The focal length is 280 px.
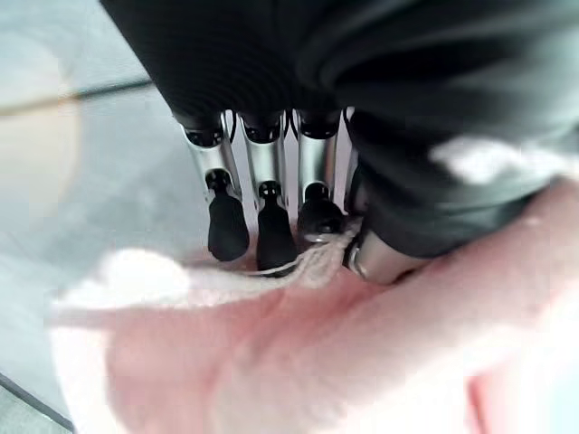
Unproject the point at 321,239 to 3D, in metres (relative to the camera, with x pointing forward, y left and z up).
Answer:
(0.118, -0.012, -0.002)

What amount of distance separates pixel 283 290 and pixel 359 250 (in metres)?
0.040

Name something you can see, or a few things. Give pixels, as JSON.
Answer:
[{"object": "towel", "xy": [298, 353]}]

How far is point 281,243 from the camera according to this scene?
0.424 ft

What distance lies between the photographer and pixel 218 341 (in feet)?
0.400

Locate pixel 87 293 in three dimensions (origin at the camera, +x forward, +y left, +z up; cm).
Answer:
(14.8, 10.9, -3.1)

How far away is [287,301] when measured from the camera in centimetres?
12.0

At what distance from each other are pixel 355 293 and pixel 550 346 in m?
0.059

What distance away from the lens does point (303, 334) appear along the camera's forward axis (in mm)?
103

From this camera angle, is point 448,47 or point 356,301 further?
point 356,301

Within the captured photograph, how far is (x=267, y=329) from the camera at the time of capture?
0.115 m

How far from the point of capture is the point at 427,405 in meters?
0.074

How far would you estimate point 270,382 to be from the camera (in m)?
0.100

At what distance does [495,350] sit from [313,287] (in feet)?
0.215

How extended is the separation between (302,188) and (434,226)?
7.4 centimetres

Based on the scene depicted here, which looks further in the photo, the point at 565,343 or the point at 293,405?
the point at 293,405

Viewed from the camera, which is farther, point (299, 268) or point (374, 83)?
point (299, 268)

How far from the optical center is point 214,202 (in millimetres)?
126
